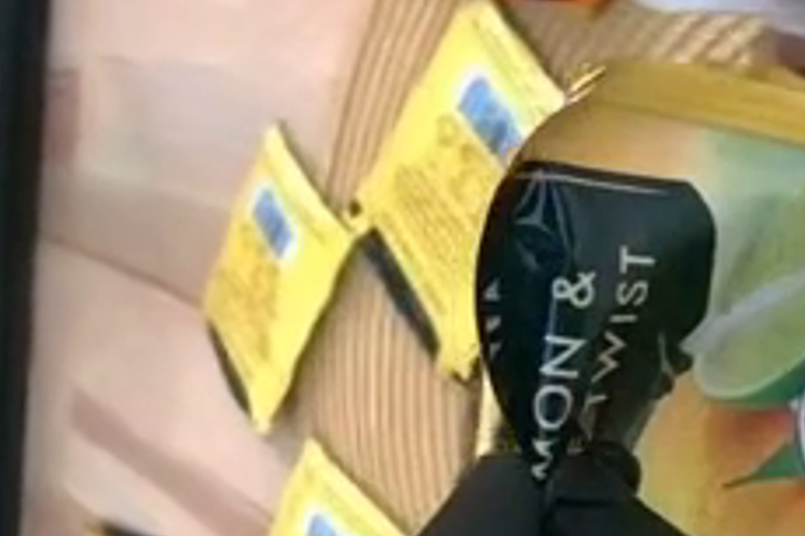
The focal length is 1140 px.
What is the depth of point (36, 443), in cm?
49.4
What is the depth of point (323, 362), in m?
0.321
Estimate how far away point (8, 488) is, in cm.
50.5
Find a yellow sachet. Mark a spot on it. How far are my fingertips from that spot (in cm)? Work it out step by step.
Where the fingertips would meet: at (555, 518), depth ≈ 10.9 cm
Yellow sachet: at (488, 96), depth ≈ 26.0 cm
Ahead = object depth − fingertip depth = 26.0 − 10.9 = 15.1 cm
Right of the fingertips ≈ -0.1 cm
Down from the fingertips ≈ -7.0 cm
Total distance = √(ahead² + right² + down²) = √(15.1² + (-0.1)² + (-7.0)²) = 16.6 cm
